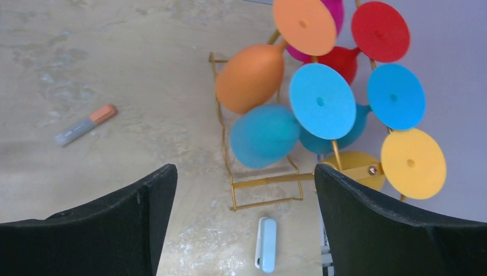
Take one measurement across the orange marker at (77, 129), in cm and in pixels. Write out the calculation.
True size ≈ 12.2 cm
Edges: (56, 143), (114, 107)
Apparent size = √((114 - 56)² + (143 - 107)²) = 68 px
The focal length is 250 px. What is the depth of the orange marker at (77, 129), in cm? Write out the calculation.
Distance from the camera = focal length × true size / apparent size = 250 × 12.2 / 68 = 44.9 cm
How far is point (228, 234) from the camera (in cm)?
52.5
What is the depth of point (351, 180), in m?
0.11
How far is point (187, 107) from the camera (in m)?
0.55
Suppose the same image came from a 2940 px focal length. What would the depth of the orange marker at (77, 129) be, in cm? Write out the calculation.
Distance from the camera = focal length × true size / apparent size = 2940 × 12.2 / 68 = 527.5 cm
